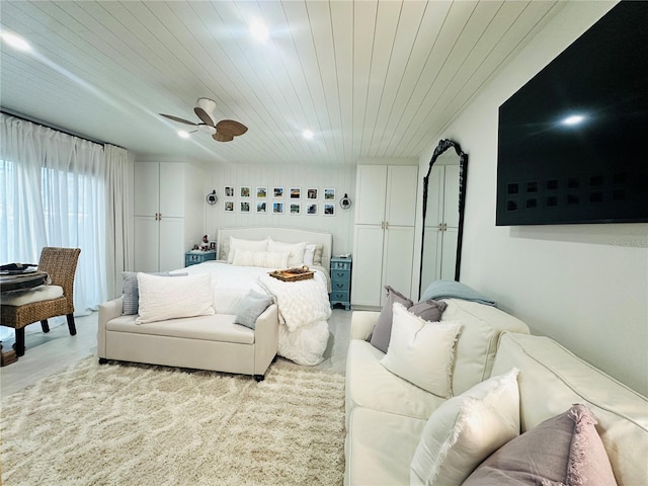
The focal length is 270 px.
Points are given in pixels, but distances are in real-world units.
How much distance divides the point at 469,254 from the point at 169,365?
2789 millimetres

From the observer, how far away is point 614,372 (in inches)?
40.1

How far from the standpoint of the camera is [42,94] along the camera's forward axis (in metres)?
2.55

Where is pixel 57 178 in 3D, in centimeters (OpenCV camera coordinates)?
(-340, -82, 346)

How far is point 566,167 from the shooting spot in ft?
3.90

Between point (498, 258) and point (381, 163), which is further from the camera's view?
point (381, 163)

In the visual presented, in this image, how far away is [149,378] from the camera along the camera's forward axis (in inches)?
90.7

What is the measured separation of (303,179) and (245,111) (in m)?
2.34

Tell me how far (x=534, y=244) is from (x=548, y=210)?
256 millimetres

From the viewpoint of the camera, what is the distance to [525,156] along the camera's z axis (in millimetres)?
1468

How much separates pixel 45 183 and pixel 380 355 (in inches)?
172

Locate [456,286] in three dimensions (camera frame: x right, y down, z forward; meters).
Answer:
(0.98, 0.32, 2.02)

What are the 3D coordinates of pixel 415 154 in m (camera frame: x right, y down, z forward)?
(1.40, -1.35, 4.14)

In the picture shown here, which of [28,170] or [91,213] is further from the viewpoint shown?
[91,213]

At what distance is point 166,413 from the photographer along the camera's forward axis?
1.89 metres

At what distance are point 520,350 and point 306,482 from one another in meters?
1.24

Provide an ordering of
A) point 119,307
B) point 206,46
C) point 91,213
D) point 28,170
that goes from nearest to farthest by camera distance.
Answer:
point 206,46, point 119,307, point 28,170, point 91,213

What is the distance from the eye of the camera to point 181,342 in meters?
2.38

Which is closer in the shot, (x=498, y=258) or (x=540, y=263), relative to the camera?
(x=540, y=263)

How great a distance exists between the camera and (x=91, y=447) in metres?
1.60

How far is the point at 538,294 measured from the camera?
1457 millimetres

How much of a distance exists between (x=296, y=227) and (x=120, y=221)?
9.34 feet

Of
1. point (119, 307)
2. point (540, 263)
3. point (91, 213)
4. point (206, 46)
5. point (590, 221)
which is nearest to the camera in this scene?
point (590, 221)
